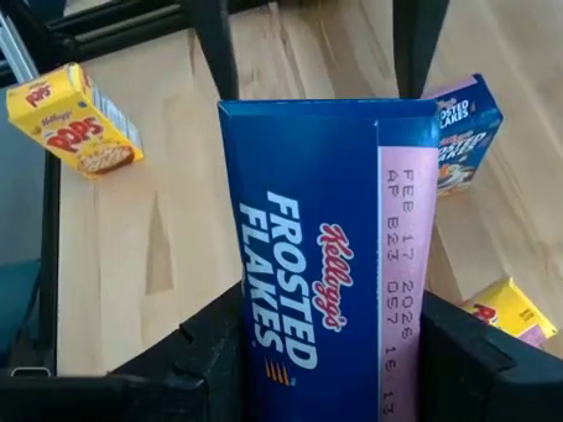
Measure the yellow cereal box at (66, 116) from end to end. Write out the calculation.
Real span ≈ 12.4 cm
Edge pixels: (33, 80), (114, 169)
Span in the image = sqrt((114 - 33)^2 + (169 - 80)^2) = 120 px
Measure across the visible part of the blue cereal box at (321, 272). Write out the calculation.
Real span ≈ 3.5 cm
Edge pixels: (244, 272), (425, 272)
Span in the image = 425 - 244 = 181 px
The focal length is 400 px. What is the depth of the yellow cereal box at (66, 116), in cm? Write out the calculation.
Distance from the camera = focal length * real span / span in the image = 400 * 12.4 / 120 = 41.3 cm
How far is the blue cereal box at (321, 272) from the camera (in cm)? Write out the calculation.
Distance from the camera = focal length * real span / span in the image = 400 * 3.5 / 181 = 7.7 cm
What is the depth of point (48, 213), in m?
0.48
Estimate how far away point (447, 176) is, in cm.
35.0
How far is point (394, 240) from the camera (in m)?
0.07
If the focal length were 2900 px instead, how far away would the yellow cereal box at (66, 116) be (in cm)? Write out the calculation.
Distance from the camera = focal length * real span / span in the image = 2900 * 12.4 / 120 = 299.7 cm
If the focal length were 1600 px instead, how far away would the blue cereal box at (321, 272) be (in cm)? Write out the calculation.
Distance from the camera = focal length * real span / span in the image = 1600 * 3.5 / 181 = 30.9 cm
